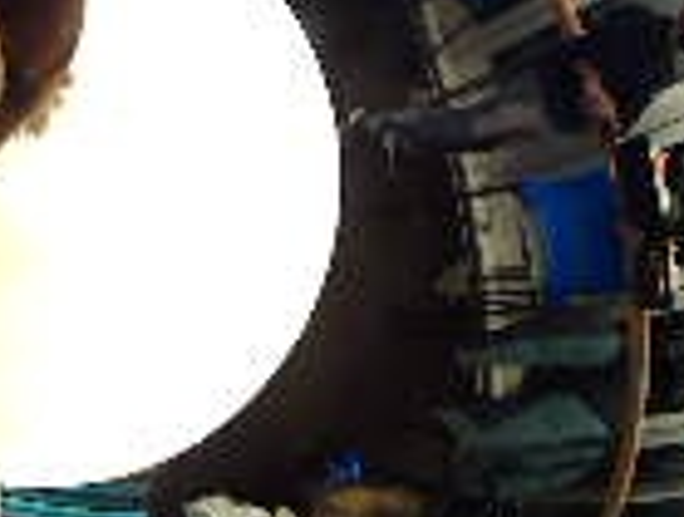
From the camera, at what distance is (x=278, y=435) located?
149.8cm

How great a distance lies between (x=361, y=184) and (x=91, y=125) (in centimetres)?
153.9

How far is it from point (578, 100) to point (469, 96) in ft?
3.79

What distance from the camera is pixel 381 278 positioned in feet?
6.34

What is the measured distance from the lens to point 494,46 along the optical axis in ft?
7.79

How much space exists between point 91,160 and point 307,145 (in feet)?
1.29

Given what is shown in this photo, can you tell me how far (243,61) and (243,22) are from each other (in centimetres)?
8.9

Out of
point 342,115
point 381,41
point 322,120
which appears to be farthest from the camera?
point 381,41

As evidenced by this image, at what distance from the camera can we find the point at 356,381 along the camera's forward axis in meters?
1.79

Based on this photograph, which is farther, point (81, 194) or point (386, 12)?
point (386, 12)

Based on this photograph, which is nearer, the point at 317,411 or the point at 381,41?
the point at 317,411

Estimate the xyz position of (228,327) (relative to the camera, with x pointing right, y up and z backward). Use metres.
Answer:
(-0.167, -0.113, -0.576)

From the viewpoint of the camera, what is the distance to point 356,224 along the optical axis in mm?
1832

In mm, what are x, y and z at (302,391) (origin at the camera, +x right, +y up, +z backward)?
(-141, -554, -1580)

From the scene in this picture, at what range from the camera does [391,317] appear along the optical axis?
197.3 centimetres

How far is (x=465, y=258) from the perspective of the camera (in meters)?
2.49

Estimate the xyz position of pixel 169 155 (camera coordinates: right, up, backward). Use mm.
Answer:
(-256, 142, -498)

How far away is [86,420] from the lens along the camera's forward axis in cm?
43.3

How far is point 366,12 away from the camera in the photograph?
2033mm

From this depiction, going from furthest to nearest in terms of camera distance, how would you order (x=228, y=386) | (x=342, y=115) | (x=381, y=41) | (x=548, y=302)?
(x=381, y=41) > (x=342, y=115) > (x=548, y=302) > (x=228, y=386)

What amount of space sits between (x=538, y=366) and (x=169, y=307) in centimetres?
157.5

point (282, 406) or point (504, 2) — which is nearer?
point (282, 406)

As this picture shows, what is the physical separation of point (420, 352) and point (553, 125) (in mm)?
1320
